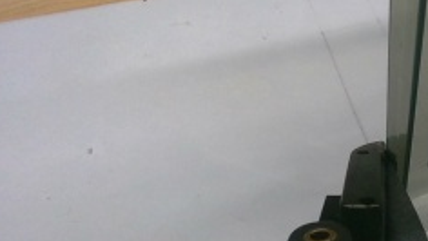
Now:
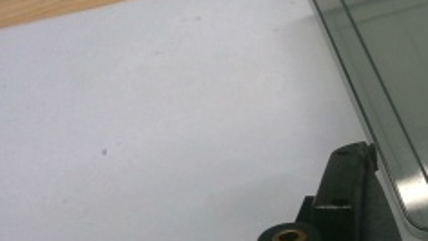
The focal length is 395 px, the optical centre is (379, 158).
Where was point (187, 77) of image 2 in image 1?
[176, 80]
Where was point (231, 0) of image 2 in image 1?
[221, 8]
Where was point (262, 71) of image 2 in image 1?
[250, 77]
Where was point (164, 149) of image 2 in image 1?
[151, 150]
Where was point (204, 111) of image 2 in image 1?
[192, 114]
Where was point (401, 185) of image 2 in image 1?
hidden
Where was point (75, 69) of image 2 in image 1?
[62, 68]
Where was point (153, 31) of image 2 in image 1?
[142, 34]
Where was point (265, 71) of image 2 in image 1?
[254, 78]
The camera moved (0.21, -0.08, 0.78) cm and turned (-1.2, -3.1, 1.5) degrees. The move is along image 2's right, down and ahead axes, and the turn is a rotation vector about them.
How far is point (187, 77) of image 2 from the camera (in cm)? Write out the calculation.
Same point in image 1: (176, 80)
Lens distortion: small
Corrected for the turn = (176, 80) rotated by (1.2, 3.1, -1.5) degrees = (200, 78)
Disparity in x = 200 - 187 = 13 px
Pixels from centre = 200 - 379 = -179 px
Depth = (focal length * move right - pixels from centre * move ahead) / disparity = (395 * 0.21 - (-179) * 0.78) / 13 = (82.95 - (-139.62)) / 13 = 222.57 / 13 = 17.1 cm
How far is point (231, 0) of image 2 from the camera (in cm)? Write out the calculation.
Same point in image 1: (221, 8)
Lens distortion: small
Corrected for the turn = (221, 8) rotated by (1.2, 3.1, -1.5) degrees = (240, 5)
Disparity in x = 240 - 231 = 9 px, too small to triangulate
Depth by eye: about 19.9 cm
